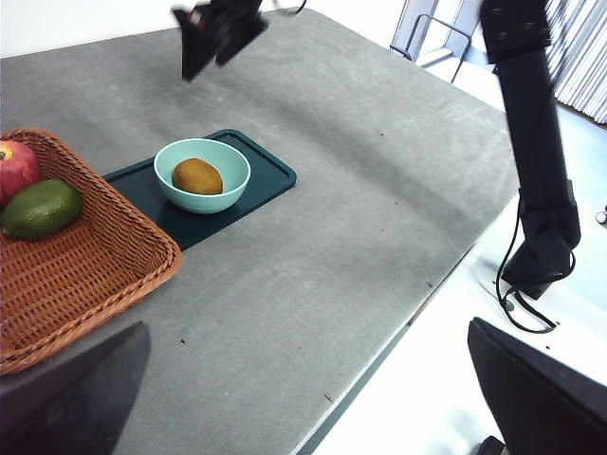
Prompt: What's the distance to the desk located at (360, 218) from the camera position?
Response: 0.638 m

Prompt: What's the distance to the bowl located at (201, 202) from the camera position?
Response: 0.539 m

Prompt: What's the distance to the spot at (480, 177) from the camera position?
Response: 0.787 m

Prompt: What's the distance to the green fruit located at (41, 209) from the camera position?
Response: 0.454 m

Prompt: What's the distance to the spot at (260, 271) from the camera position?
Response: 0.530 m

Prompt: What's the distance to the spot at (416, 310) from the camera position?
Response: 0.538 m

Prompt: Work out how far the green fruit located at (41, 209) is from the spot at (325, 24).
Response: 0.935 m

